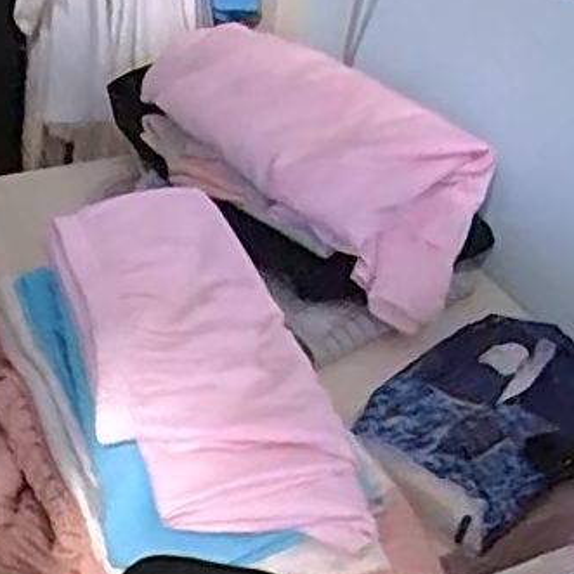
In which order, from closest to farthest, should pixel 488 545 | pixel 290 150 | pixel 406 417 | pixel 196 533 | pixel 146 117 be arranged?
pixel 196 533
pixel 488 545
pixel 406 417
pixel 290 150
pixel 146 117

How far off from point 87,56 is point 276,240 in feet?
1.061

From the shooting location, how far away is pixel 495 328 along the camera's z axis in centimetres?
72.4

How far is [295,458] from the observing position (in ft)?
1.796

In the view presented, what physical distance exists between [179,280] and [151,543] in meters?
0.192

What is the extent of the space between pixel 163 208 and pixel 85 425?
173mm

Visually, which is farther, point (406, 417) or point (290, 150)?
point (290, 150)

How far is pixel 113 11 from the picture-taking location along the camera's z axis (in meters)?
0.948

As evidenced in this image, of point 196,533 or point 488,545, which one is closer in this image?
point 196,533

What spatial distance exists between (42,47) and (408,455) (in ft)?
1.781

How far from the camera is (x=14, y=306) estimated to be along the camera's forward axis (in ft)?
2.146

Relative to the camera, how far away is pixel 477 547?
0.607 metres

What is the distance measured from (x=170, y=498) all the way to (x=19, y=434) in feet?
0.407

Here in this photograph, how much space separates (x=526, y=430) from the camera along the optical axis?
25.94 inches

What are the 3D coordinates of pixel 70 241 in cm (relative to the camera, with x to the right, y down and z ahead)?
(-14.0, -2.9, 62.4)

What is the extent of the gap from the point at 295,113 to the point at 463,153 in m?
0.135

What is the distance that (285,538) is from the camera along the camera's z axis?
524 millimetres

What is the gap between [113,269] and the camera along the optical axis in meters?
0.624

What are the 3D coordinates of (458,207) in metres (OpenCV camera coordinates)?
(0.130, -0.061, 0.766)

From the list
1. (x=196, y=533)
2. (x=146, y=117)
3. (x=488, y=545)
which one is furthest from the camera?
(x=146, y=117)

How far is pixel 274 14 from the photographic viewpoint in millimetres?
949

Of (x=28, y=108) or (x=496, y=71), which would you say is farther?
(x=28, y=108)

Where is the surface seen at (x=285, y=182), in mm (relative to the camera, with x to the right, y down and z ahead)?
(-2, -78, 740)
